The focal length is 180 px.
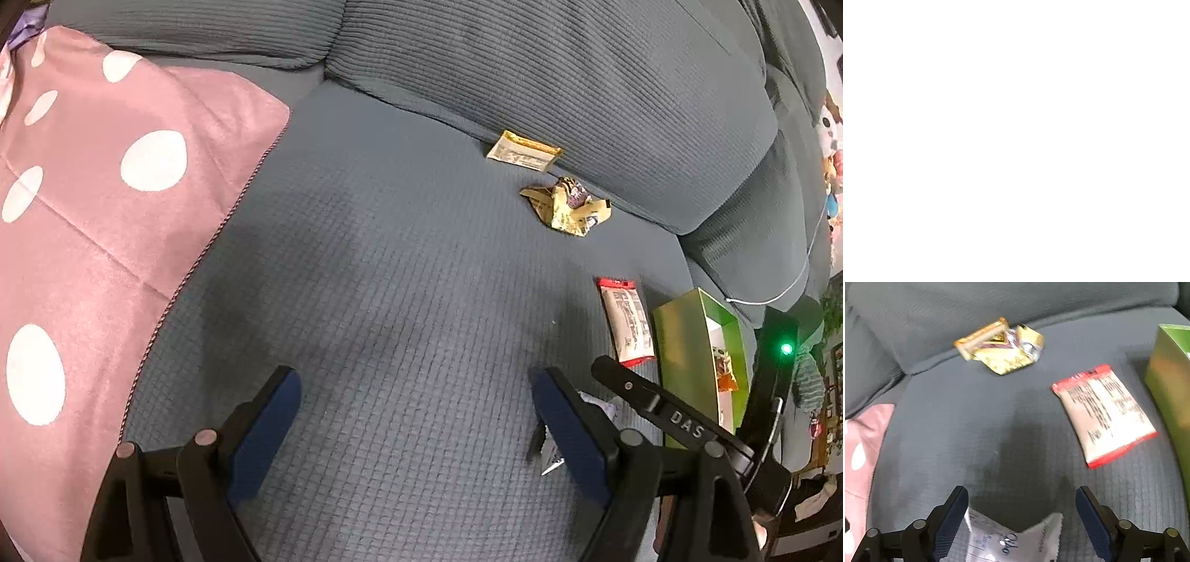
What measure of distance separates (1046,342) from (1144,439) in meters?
0.190

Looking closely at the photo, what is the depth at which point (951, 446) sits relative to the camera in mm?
204

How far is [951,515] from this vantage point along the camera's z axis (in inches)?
3.17

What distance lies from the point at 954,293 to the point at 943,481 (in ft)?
0.914

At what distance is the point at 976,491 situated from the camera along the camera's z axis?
162mm

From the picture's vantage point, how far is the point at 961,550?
133 mm

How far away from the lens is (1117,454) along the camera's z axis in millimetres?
124

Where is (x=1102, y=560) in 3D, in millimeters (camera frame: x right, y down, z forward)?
(63, 101, 92)

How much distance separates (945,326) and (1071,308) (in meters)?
0.218

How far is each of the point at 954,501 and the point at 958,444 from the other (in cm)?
11.8

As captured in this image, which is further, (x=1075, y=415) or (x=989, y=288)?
(x=989, y=288)

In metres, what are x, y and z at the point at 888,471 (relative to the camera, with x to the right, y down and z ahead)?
(-0.218, 0.077, 0.236)

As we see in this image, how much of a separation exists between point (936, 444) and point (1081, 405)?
7.09 inches

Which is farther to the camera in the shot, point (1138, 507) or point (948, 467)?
point (948, 467)

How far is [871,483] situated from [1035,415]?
0.333 meters

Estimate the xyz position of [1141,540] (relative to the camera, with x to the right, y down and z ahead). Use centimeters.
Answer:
(5.3, 4.9, 5.0)

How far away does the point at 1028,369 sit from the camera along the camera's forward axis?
0.736 feet

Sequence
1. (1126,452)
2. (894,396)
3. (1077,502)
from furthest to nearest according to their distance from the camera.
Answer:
(894,396) → (1126,452) → (1077,502)

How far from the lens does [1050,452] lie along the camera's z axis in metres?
0.156

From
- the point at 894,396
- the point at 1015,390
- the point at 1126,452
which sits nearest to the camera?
the point at 1126,452

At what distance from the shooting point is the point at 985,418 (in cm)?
20.7

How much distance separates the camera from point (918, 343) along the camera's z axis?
11.79 inches
